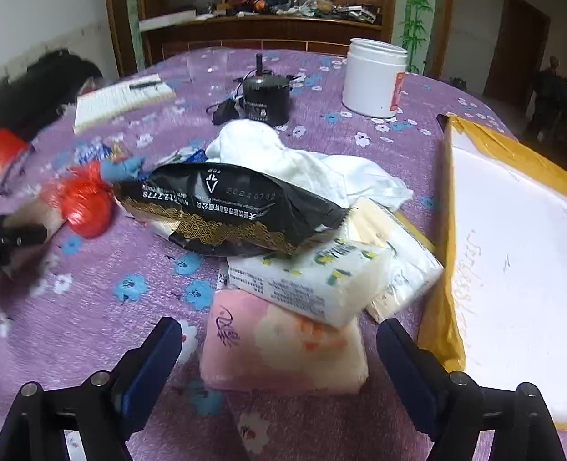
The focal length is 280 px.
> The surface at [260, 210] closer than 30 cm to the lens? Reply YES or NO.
YES
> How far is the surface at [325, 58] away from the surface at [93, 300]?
Roughly 66.3 cm
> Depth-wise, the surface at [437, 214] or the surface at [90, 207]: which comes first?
The surface at [90, 207]
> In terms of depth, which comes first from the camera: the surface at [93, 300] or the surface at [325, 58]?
The surface at [93, 300]
